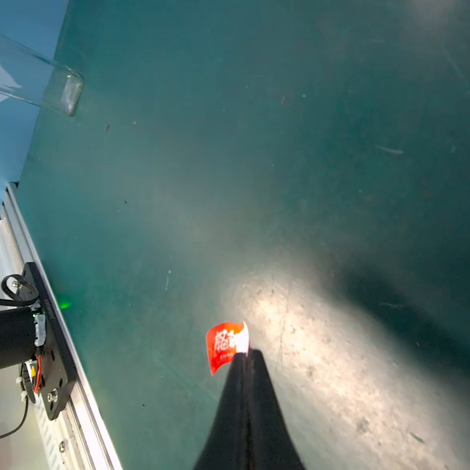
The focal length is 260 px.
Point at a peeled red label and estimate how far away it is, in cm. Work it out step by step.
Pixel: (221, 346)
Edge pixels: (207, 351), (249, 344)
Apparent span = sqrt((249 - 207)^2 + (351 - 344)^2) = 43 px
Real span ≈ 2.0 cm
Distance from the camera = focal length * real span / apparent span = 260 * 2.0 / 43 = 12.1 cm
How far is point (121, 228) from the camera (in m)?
0.268
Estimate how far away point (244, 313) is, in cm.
17.3
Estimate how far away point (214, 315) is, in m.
0.188
